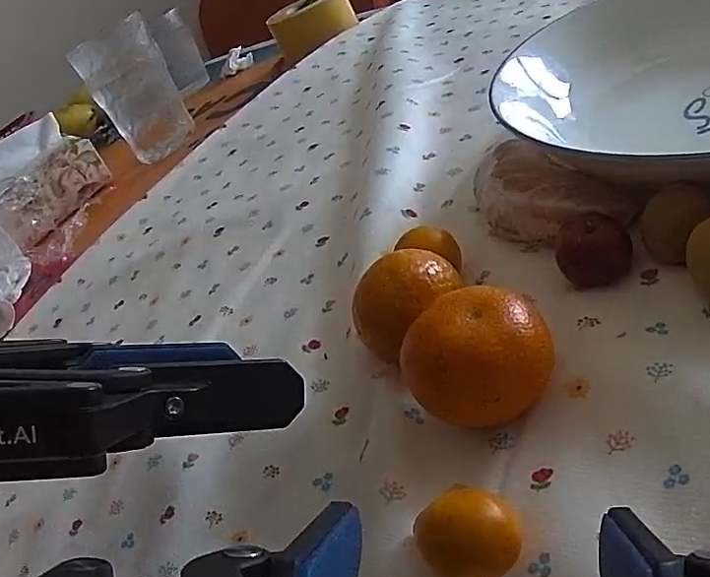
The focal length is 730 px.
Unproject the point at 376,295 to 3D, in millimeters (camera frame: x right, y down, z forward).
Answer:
(7, 2, 241)

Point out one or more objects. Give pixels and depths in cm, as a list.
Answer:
- small smooth-skinned tangerine (468, 536): 16.9 cm

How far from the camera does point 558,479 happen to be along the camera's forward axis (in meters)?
0.188

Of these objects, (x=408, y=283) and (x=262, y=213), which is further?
(x=262, y=213)

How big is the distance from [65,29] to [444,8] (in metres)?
0.979

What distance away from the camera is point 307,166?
0.441 m

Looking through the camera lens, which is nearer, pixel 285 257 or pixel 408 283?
pixel 408 283

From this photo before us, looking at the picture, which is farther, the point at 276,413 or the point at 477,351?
the point at 477,351

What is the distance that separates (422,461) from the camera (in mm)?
213

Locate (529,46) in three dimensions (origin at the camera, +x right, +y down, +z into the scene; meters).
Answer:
(0.083, -0.122, 0.345)

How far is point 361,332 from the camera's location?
0.248m

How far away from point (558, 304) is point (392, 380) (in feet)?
0.203

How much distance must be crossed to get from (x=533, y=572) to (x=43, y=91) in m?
1.400

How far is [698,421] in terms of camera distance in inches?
6.90

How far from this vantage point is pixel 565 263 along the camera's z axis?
0.243 metres

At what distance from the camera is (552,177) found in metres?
0.272

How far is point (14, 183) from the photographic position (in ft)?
1.964

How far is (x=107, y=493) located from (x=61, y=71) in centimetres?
125.8
